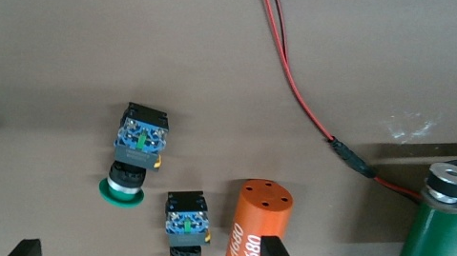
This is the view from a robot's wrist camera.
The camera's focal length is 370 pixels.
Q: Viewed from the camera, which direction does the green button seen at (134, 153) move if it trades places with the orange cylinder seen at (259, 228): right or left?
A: right
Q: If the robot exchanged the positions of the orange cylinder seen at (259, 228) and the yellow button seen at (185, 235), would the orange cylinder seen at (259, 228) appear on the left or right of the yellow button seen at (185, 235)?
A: left
